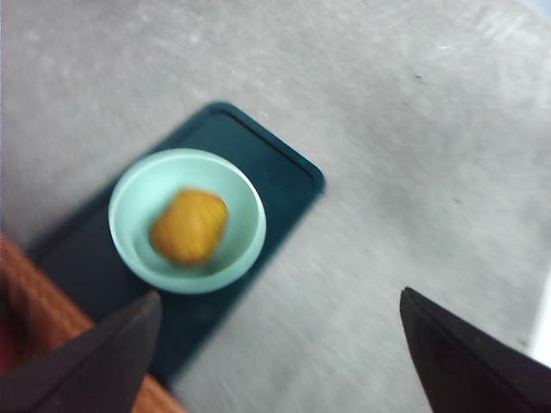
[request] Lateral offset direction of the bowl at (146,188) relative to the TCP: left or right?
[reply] Left
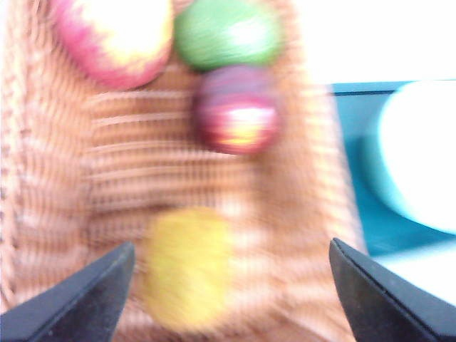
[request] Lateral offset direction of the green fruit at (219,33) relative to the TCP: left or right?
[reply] Left
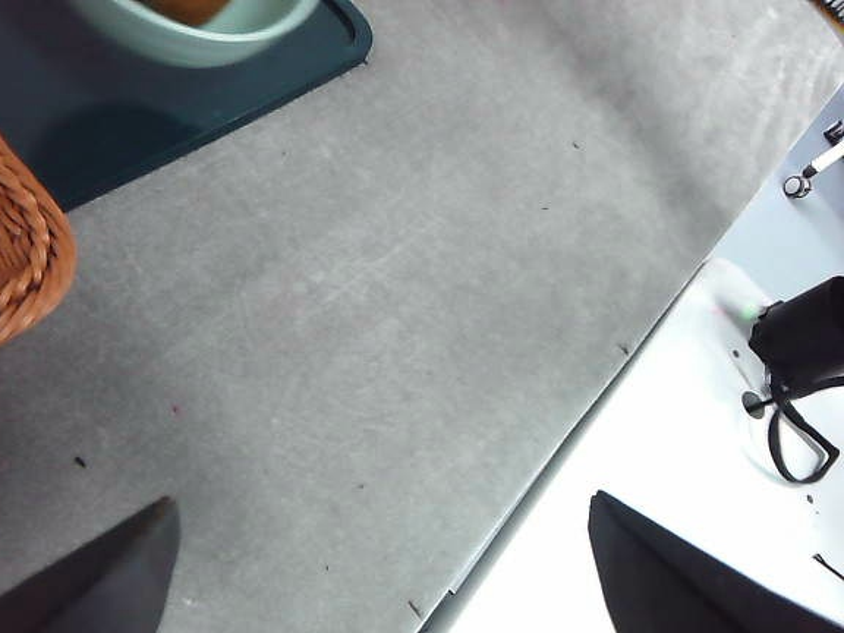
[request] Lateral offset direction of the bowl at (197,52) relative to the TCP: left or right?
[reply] Left
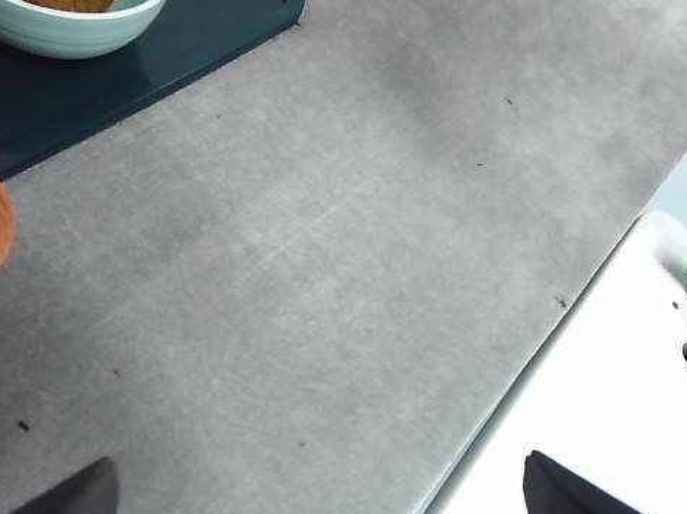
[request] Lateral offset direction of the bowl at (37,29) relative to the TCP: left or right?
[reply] Left
